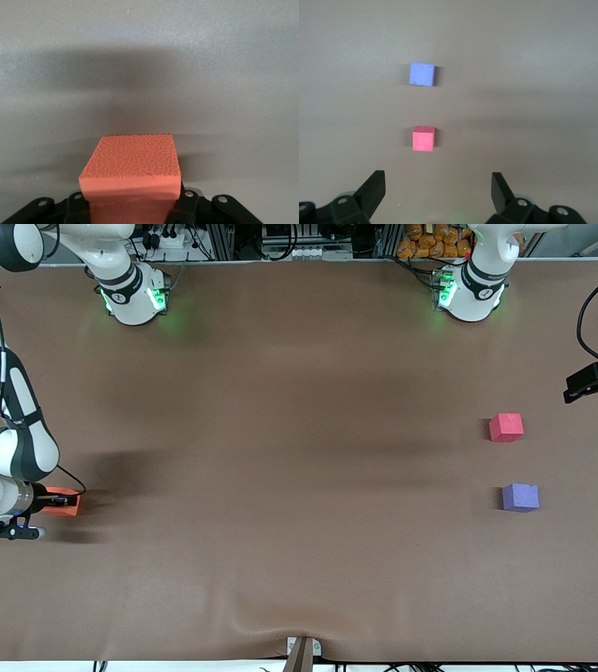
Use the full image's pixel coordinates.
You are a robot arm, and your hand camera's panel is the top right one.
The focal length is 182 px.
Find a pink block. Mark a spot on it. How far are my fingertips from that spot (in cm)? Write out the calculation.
Where the fingertips would meet: at (438, 182), depth ≈ 16.4 cm
Pink block: at (424, 139), depth ≈ 53.7 cm
Ahead = object depth - fingertip depth = 53.7 - 16.4 = 37.3 cm
Right of the fingertips ≈ -6.7 cm
Down from the fingertips ≈ 1.3 cm
Distance = √(ahead² + right² + down²) = √(37.3² + (-6.7)² + 1.3²) = 37.9 cm
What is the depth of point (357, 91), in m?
0.559
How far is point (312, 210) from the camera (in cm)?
9.8
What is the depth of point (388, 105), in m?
0.570
